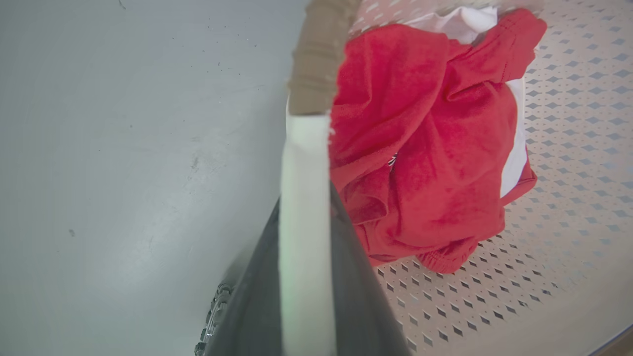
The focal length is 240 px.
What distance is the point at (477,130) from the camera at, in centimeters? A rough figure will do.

17 cm.

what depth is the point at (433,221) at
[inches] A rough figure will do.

7 in.

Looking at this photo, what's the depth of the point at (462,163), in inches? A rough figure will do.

7 in.

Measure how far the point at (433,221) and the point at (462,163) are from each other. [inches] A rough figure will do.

2 in.

